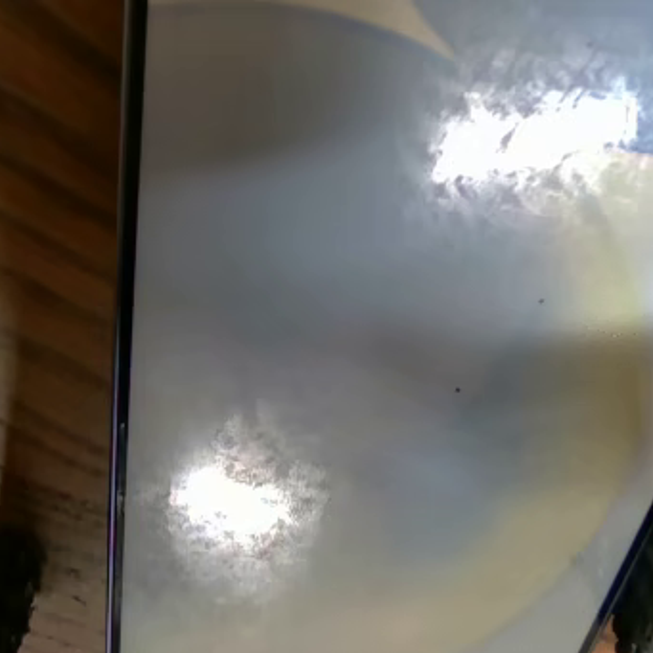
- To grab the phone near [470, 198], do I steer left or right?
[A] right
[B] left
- [A]
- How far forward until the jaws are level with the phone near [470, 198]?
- 0.6 centimeters
